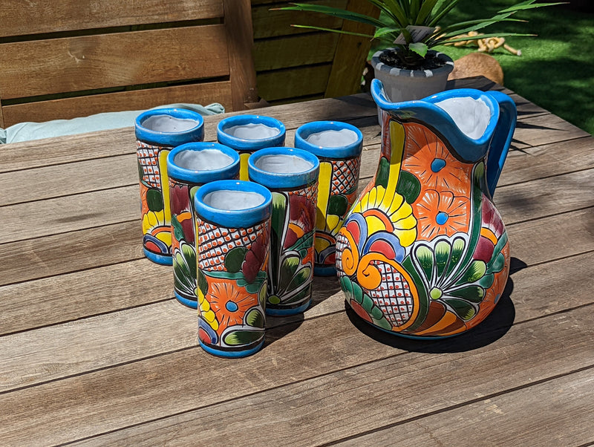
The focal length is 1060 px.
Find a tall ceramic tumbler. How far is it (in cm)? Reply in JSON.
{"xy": [232, 266], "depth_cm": 94.4}
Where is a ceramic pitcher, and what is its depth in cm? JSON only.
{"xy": [430, 215], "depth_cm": 96.7}
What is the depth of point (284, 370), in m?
0.98
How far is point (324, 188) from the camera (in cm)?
107.5
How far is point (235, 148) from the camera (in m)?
1.06
